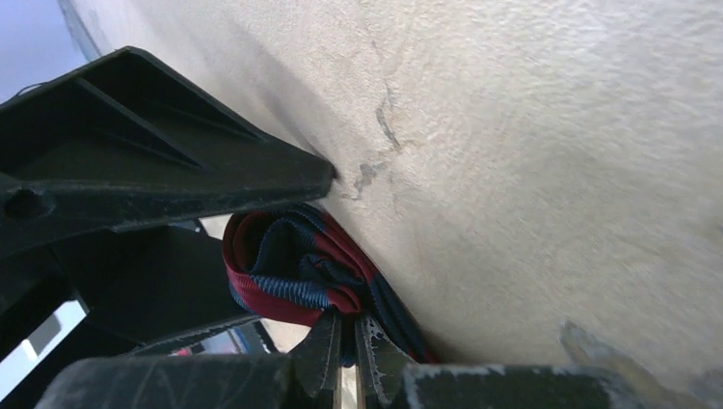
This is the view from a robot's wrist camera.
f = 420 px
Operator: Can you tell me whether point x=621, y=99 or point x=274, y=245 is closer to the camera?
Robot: Point x=621, y=99.
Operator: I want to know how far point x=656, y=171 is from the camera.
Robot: 6.1 cm.
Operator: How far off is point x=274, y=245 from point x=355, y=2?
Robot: 8.8 cm.
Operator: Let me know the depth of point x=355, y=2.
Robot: 10.0 cm.
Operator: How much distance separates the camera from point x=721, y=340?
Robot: 6.2 cm.
